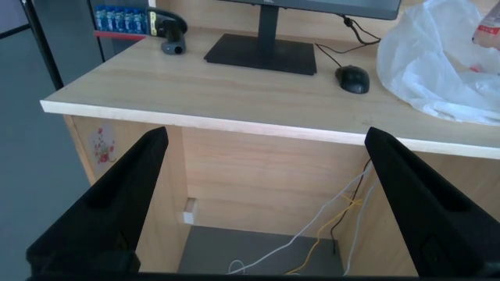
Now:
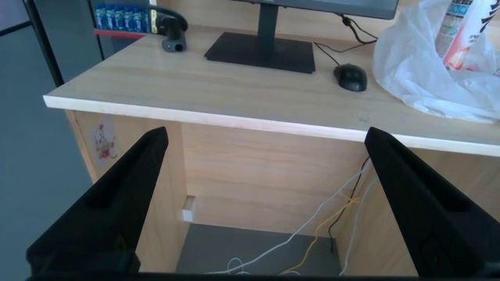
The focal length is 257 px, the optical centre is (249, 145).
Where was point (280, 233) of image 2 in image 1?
[282, 235]
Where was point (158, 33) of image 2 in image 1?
[157, 35]
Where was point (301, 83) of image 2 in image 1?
[303, 86]
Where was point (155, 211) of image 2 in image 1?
[155, 215]
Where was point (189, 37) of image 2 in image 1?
[189, 39]
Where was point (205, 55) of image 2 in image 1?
[205, 58]
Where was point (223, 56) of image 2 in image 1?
[223, 58]
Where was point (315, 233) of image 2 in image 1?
[317, 235]
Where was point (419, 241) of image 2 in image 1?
on the gripper
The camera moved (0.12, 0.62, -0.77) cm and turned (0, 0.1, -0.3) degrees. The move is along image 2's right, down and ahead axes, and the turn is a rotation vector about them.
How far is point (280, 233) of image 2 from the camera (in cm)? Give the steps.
Same point in image 1: (282, 235)
Lens distortion: small
With the camera's turn undone = (282, 235) rotated by (0, -0.1, 0.3) degrees = (281, 235)
Shift in y = 235 - 233 = 2 px, too small to triangulate
Estimated depth ≈ 123.1 cm
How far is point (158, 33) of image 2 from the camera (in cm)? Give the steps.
Same point in image 1: (157, 35)
Lens distortion: small
With the camera's turn undone = (157, 35) rotated by (0, -0.1, 0.3) degrees = (157, 34)
Shift in x = 157 - 158 = -1 px, too small to triangulate
Estimated depth ≈ 60.7 cm
